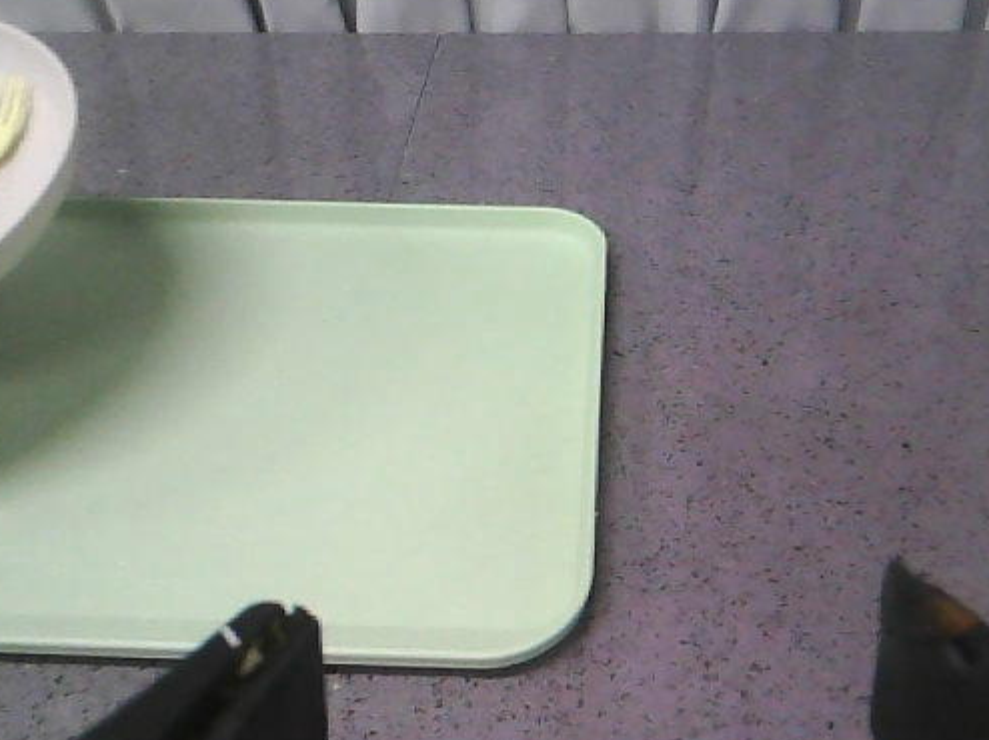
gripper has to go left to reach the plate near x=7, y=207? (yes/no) Yes
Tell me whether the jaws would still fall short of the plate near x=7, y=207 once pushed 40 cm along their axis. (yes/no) No
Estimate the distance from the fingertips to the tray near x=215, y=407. 32.5 cm
